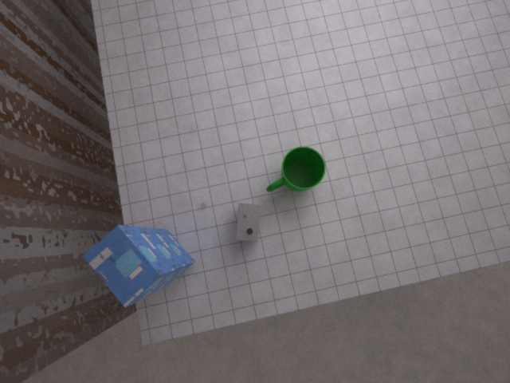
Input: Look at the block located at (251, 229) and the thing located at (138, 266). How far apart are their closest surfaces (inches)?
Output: 4.0
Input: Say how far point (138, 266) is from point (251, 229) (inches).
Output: 9.6
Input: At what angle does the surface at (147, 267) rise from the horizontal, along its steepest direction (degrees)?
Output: 1
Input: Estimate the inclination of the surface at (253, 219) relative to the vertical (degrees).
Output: 90
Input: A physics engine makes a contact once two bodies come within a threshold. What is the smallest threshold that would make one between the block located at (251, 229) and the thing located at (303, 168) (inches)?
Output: 1.3
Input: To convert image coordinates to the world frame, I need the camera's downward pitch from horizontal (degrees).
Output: 81
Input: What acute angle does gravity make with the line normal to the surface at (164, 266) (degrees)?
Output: 90
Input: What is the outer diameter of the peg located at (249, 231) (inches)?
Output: 0.5
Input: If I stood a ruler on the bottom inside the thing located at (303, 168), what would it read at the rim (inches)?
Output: 3.4
